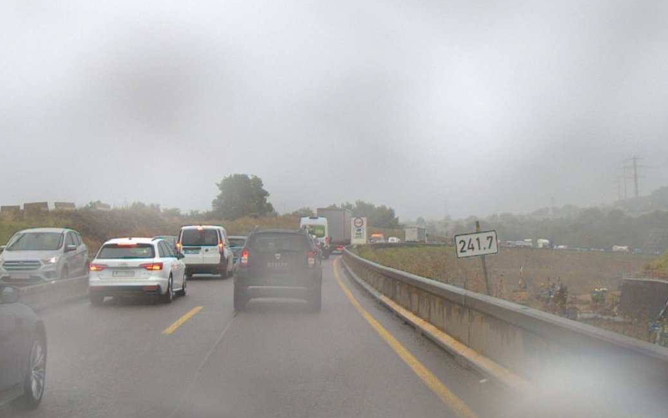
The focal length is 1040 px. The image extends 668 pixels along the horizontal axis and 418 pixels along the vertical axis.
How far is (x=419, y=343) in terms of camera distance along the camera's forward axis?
14.3 meters

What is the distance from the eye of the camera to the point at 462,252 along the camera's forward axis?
14303mm

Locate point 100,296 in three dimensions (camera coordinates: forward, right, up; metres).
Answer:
(21.74, -4.95, -1.76)

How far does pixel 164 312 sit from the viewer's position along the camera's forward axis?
19989mm

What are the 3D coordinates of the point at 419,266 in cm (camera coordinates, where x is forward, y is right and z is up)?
(1436, 118, -76)

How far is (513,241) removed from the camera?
46.9 ft

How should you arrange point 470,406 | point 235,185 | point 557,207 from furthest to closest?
point 235,185 → point 557,207 → point 470,406

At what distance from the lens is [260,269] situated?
2030 centimetres

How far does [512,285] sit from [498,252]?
48cm

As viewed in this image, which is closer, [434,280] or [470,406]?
[470,406]

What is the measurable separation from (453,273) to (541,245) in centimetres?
124

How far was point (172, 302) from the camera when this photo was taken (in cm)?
2192

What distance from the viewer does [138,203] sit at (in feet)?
71.9

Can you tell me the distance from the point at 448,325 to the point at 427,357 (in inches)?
20.2

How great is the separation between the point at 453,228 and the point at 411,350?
5.56ft

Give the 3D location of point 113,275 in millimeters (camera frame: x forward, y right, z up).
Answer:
(21719, -4649, -1327)

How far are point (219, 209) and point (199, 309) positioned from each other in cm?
206

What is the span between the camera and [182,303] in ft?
74.3

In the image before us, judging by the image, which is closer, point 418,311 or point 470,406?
point 470,406

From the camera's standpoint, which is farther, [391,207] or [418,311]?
[418,311]

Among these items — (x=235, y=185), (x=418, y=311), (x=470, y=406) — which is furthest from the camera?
(x=235, y=185)

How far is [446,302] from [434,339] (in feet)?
1.73

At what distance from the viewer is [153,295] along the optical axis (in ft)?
71.7
